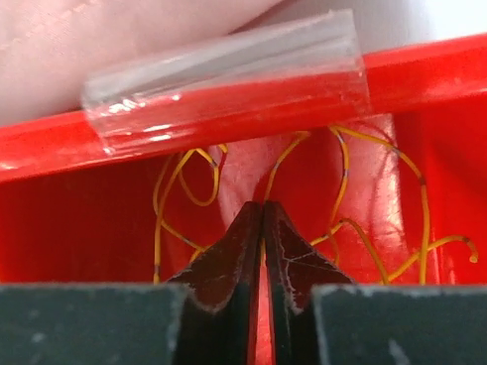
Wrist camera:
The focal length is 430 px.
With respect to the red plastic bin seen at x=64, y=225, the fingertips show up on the right side of the frame.
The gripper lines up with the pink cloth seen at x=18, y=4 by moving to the left.
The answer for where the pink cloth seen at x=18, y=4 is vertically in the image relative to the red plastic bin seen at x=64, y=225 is up.
